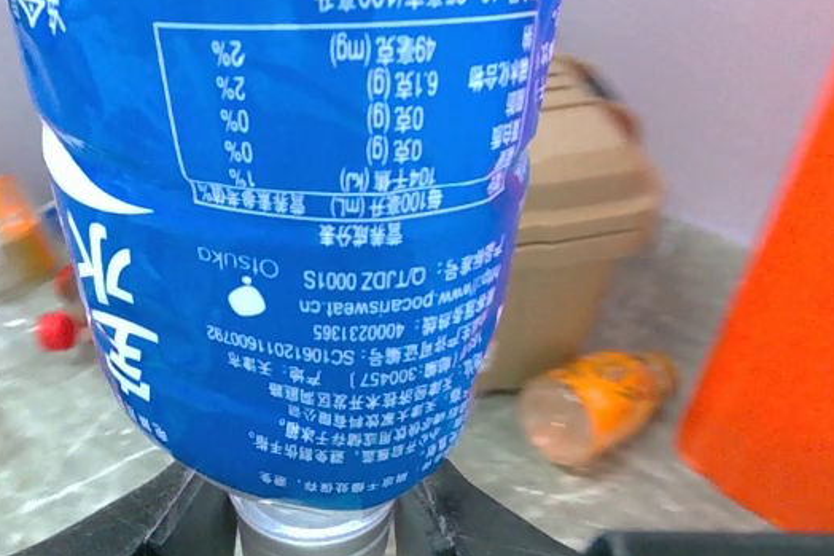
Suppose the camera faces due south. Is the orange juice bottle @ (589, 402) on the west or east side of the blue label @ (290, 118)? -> west
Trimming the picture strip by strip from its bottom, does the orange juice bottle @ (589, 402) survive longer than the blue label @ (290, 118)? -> no
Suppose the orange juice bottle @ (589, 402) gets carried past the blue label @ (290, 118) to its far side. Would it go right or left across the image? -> left
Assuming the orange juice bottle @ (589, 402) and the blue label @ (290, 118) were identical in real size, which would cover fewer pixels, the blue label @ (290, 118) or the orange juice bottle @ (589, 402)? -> the orange juice bottle
